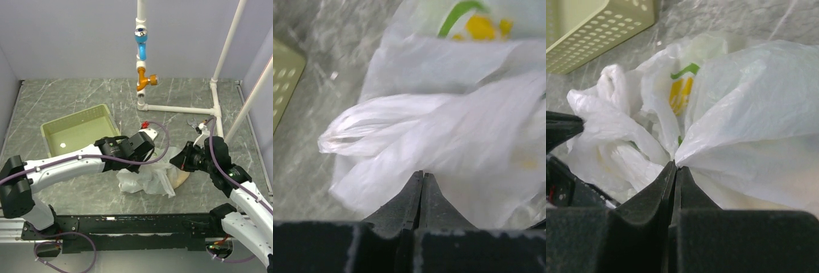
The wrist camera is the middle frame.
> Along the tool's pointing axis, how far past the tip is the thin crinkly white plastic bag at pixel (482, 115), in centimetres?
1.9 cm
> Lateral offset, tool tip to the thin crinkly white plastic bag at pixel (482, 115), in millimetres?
right: 31 mm
